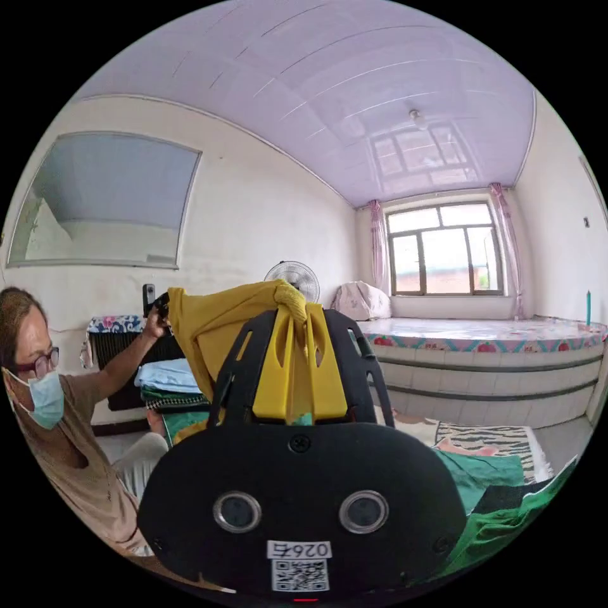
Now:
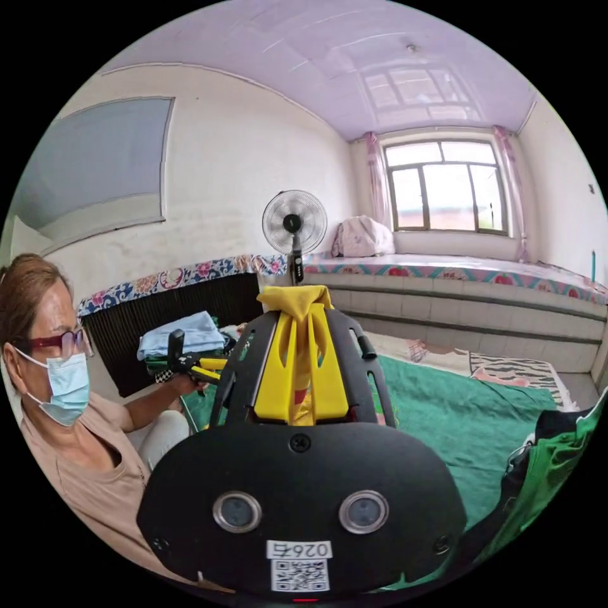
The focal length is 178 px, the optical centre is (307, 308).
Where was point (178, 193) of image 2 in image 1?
[194, 247]
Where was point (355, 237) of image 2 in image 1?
[351, 301]
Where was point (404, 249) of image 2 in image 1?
[400, 313]
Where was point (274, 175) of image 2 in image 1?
[280, 241]
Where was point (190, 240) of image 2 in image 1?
[197, 291]
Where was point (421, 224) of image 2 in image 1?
[418, 289]
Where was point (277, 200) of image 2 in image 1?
[277, 269]
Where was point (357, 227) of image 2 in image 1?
[354, 291]
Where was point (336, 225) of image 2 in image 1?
[335, 289]
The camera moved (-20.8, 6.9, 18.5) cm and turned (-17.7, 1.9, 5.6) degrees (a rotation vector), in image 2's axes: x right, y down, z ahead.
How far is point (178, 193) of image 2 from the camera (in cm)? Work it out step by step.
Match in image 1: (194, 247)
Lens distortion: too large to triangulate
Estimated depth ~ 142.7 cm
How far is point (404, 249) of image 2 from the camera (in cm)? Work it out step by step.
Match in image 1: (400, 313)
Lens distortion: too large to triangulate
Estimated depth ~ 387.8 cm
